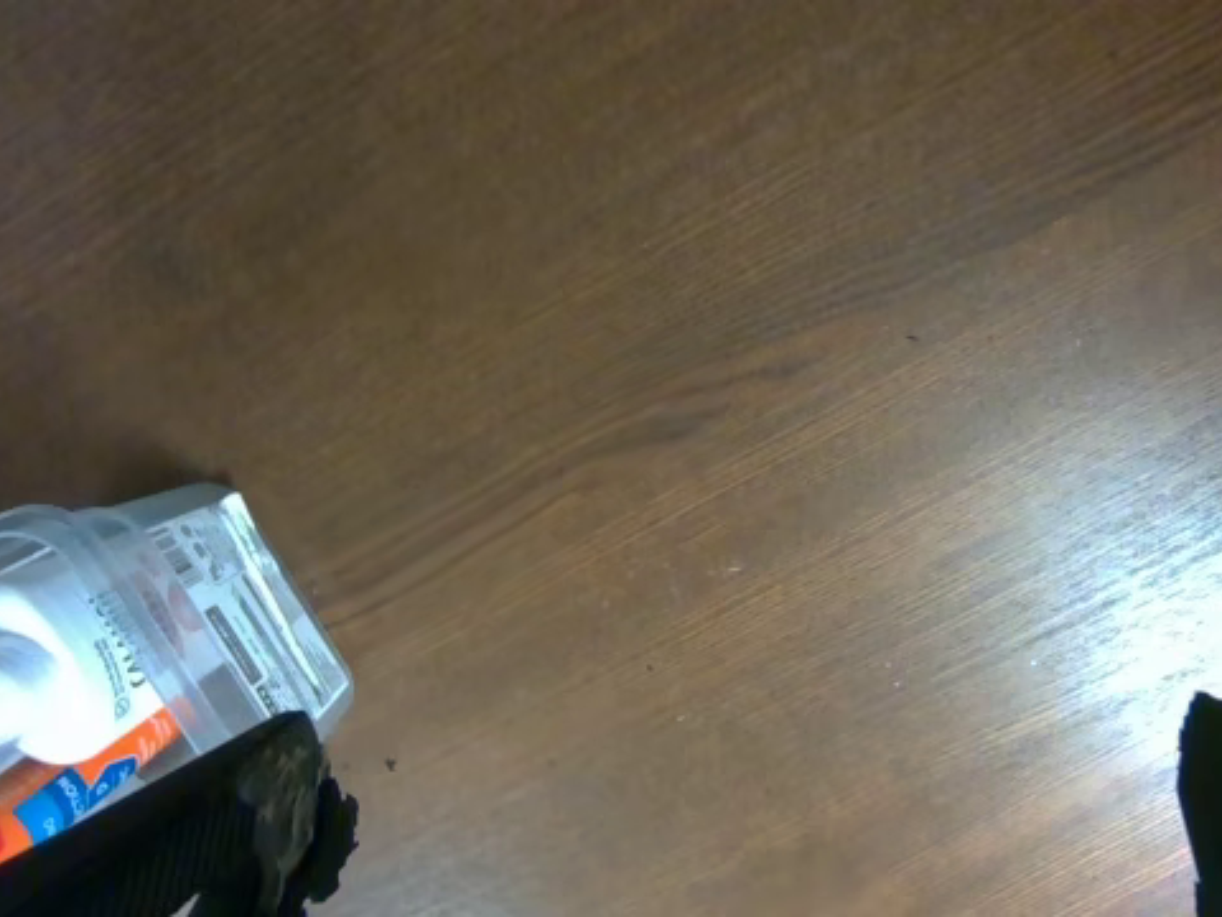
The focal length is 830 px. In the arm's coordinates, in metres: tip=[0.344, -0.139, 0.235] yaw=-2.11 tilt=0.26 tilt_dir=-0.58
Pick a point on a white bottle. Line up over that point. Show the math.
White bottle: pixel (44, 689)
Going straight down, the gripper lands at: (713, 443)
Error right in the image ≈ -0.199 m
Error up in the image ≈ -0.061 m
Image right, in the arm's axes = (cos(yaw), sin(yaw)) = (cos(-2.11), sin(-2.11)) = (-0.513, -0.858)
Image up, in the arm's axes = (-sin(yaw), cos(yaw)) = (0.858, -0.513)
Move = error right * image right + error up * image up = -0.199 * (-0.513, -0.858) + (-0.061) * (0.858, -0.513) = (0.050, 0.202) m
Target = tip + move = (0.344, -0.139) + (0.050, 0.202) = (0.394, 0.063) m
Length of the move = sqrt(0.050^2 + 0.202^2) = 0.208 m
Already lined up (within 0.02 m)? 0.208 >= 0.02, so no
